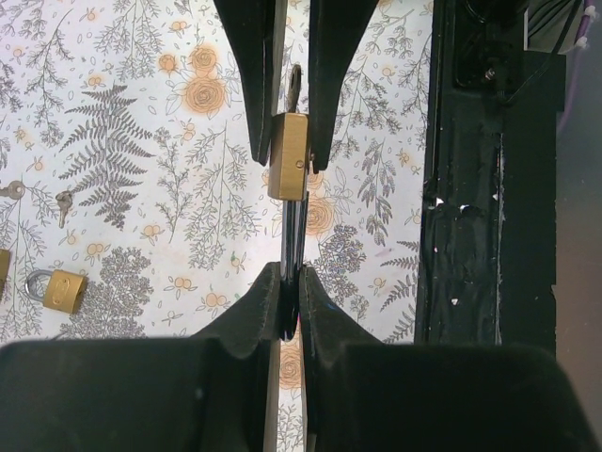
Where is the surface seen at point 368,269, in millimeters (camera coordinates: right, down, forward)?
(72, 39, 358)

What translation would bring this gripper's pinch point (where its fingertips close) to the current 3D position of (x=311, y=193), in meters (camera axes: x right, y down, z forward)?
(0.020, -0.054, 0.221)

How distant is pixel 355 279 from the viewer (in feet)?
1.172

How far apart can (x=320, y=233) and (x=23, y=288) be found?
0.301 meters

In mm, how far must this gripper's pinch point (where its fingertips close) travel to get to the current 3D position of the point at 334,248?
217

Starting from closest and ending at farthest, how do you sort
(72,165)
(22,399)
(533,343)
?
(22,399) → (533,343) → (72,165)

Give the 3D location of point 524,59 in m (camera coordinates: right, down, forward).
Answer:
(0.244, -0.179, 0.385)

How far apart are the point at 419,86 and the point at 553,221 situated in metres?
0.191

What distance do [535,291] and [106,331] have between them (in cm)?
41.7

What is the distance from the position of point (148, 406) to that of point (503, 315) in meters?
0.388

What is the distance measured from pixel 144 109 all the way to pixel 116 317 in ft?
0.706

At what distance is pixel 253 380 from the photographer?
0.064 m

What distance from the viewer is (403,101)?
383 millimetres

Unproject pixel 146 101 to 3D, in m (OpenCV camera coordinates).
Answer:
(-0.156, -0.136, 0.389)

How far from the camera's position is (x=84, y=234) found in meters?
0.370

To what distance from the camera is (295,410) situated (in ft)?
1.119

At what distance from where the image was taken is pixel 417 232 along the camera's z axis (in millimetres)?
362

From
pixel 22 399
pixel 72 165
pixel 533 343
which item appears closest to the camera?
pixel 22 399

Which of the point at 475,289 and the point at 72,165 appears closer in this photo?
the point at 475,289

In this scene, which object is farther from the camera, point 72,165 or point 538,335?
point 72,165

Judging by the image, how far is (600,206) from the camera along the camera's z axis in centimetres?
36.3

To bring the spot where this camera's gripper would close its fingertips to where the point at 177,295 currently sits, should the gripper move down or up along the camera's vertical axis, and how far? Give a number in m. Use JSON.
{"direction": "down", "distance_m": 0.046}

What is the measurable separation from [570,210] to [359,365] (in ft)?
1.389

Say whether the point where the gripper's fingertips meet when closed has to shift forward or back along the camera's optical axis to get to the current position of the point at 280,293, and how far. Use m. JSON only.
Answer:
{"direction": "back", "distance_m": 0.025}

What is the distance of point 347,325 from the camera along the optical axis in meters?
0.087

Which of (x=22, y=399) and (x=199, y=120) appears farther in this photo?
(x=199, y=120)

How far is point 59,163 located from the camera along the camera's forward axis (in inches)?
15.01
